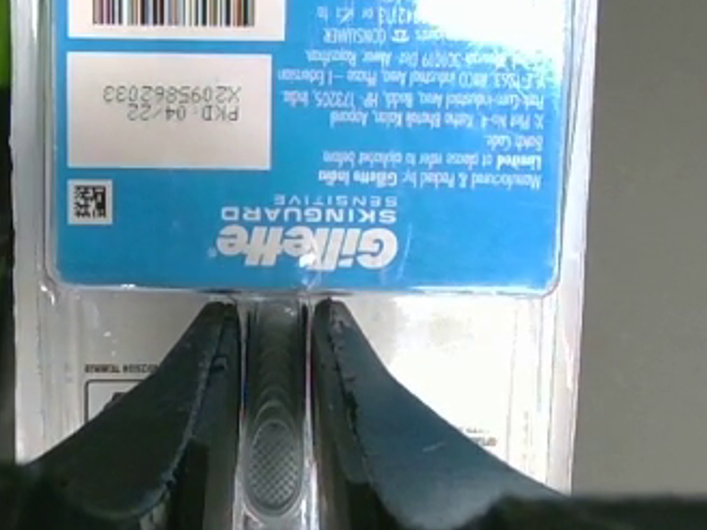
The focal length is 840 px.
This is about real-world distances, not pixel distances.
Checking: how far is point 46,410 from point 186,119? Tell me briefly.
5.6 centimeters
What's the camera's distance to point 350,455? Tell me briefly.
That's 8.3 centimeters.
Find the distance between point 527,80 and point 134,186. Tell me briefly.
Somewhere around 6.6 centimeters.
For this photo, is point 216,455 or point 527,80 closer to the camera? Tell me briefly.
It looks like point 216,455 is nearer.
Could you tell me how far apart point 238,272 and point 216,455 really are? Tell me briefly.
It's about 5.1 centimeters.
